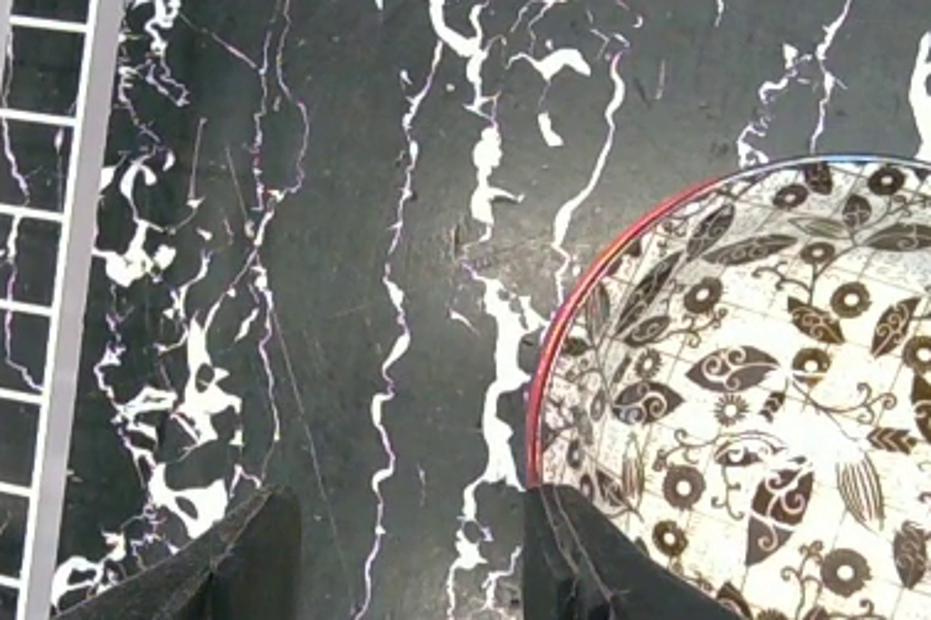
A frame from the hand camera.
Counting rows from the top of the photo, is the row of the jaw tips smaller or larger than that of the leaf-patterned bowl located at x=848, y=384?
The row number is larger for the jaw tips.

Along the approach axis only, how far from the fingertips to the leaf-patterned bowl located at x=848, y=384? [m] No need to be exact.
0.07 m in the pointing direction.

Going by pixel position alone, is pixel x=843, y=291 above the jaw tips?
Yes.

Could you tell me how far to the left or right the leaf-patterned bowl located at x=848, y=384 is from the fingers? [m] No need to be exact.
0.10 m to the right, approximately.

